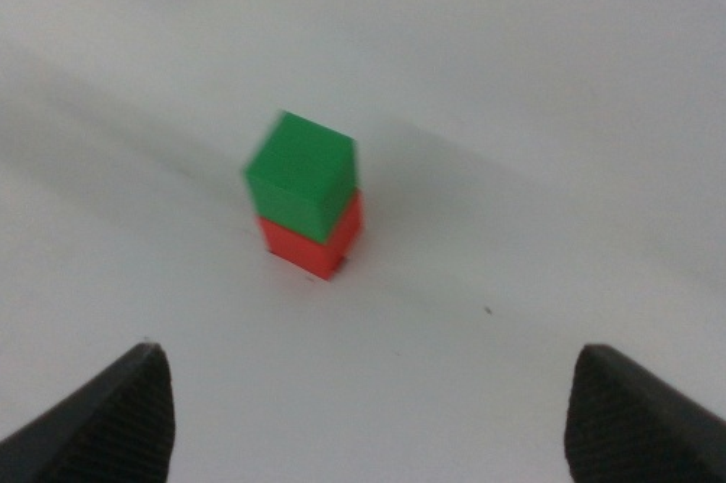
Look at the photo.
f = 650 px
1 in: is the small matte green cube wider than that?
Yes
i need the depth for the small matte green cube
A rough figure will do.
15 in
